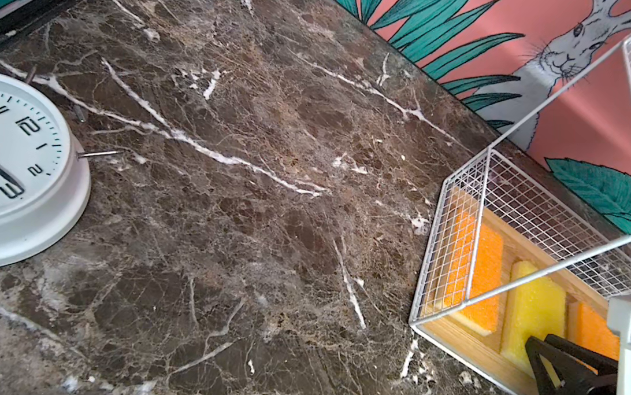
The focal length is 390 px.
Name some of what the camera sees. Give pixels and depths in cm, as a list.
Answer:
- sketched rabbit (581, 39): 49.9 cm

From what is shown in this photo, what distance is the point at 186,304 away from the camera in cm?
31.5

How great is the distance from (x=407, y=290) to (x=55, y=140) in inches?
12.62

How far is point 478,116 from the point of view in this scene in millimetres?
639

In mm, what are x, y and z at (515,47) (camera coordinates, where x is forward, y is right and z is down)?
(541, 294, -205)

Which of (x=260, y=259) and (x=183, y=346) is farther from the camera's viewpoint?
(x=260, y=259)

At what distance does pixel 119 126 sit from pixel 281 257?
0.173m

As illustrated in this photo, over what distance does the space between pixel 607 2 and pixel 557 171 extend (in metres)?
0.275

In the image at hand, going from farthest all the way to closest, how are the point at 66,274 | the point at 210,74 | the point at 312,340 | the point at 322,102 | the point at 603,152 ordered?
the point at 603,152 → the point at 322,102 → the point at 210,74 → the point at 312,340 → the point at 66,274

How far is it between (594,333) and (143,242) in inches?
19.91

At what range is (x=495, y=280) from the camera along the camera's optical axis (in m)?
0.411

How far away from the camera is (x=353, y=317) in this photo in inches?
14.35

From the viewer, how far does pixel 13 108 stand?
28.5 cm

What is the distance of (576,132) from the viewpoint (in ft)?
1.933

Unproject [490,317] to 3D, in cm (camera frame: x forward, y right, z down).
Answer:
(38.7, 18.4, 11.7)

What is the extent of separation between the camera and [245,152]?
39.5 centimetres

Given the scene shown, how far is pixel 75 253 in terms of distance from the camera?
303 millimetres

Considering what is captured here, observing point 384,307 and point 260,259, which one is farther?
point 384,307
